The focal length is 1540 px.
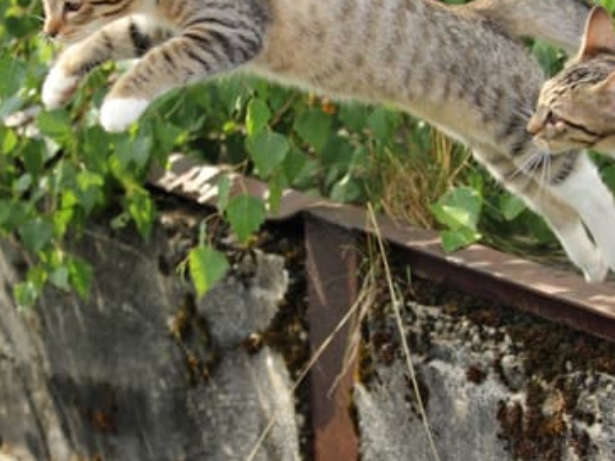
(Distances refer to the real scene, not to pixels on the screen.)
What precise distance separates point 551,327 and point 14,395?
2865 mm

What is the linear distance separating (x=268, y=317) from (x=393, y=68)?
1.00m

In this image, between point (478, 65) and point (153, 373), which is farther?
point (153, 373)

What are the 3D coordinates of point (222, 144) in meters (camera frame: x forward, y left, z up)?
(5.66, 0.31, 0.31)

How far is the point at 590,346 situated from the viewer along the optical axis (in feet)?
12.7

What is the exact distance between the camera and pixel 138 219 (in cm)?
504

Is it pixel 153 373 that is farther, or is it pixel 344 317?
pixel 153 373

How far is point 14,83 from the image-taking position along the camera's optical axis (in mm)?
4566

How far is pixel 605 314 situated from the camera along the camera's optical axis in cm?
376

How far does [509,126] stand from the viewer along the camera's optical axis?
4326 millimetres

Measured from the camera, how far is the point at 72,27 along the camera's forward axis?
438 centimetres

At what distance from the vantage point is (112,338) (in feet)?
18.3

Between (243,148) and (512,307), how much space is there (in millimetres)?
1486

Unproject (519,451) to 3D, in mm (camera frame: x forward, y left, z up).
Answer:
(4013, -553, -577)

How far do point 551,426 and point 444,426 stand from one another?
44cm

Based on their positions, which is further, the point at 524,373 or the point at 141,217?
the point at 141,217

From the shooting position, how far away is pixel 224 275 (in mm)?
4962

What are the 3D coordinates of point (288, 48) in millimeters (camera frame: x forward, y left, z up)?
(4264, 51, 503)

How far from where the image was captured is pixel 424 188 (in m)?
4.74

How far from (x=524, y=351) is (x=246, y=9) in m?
1.18

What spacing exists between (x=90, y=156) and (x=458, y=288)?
1294 mm
